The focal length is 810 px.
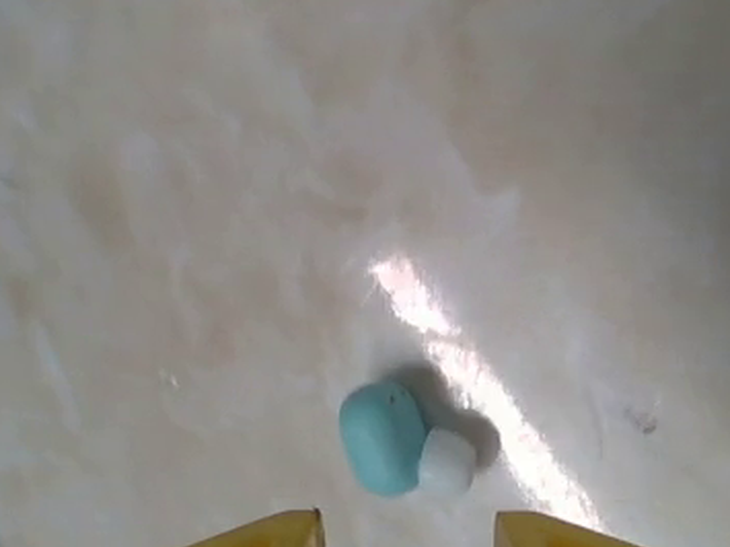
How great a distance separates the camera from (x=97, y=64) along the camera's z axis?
0.186 m

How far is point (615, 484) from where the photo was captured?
5.54 inches

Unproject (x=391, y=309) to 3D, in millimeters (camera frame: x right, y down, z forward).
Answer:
(5, 7, 158)

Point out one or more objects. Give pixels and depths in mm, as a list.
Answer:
- cyan earbud (393, 439): 149 mm

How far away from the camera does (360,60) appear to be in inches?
6.00

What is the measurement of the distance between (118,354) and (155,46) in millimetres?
73

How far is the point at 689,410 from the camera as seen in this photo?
0.132m

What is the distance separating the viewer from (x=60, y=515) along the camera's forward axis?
0.217 meters

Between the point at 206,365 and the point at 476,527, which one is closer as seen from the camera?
the point at 476,527

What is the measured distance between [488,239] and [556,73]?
0.103ft

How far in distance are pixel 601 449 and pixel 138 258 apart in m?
0.110

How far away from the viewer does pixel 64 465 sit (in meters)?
0.213

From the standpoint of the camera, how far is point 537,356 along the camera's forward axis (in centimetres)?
14.4

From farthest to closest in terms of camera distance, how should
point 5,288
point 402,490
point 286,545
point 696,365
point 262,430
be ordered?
point 5,288 > point 262,430 > point 402,490 > point 696,365 > point 286,545

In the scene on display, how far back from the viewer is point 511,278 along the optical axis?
144 millimetres

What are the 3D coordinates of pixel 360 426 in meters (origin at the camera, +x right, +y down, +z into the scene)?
(-0.001, 0.028, 0.150)

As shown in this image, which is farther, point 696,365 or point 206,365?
point 206,365

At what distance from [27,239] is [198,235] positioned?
0.183ft
